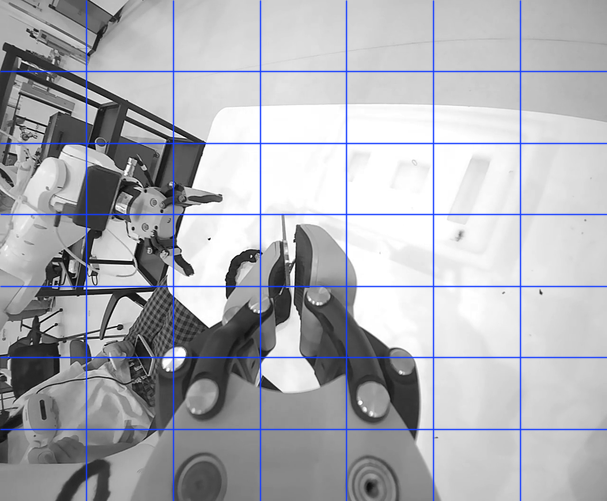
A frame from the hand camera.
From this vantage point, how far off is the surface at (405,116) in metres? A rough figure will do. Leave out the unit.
0.37
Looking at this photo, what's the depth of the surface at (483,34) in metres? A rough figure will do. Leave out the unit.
0.82
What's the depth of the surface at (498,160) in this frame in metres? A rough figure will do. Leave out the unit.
0.29
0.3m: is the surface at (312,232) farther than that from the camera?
Nope
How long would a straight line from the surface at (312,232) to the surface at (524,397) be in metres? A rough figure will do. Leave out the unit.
0.40
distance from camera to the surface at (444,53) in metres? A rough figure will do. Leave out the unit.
0.89
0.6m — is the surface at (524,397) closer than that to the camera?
Yep
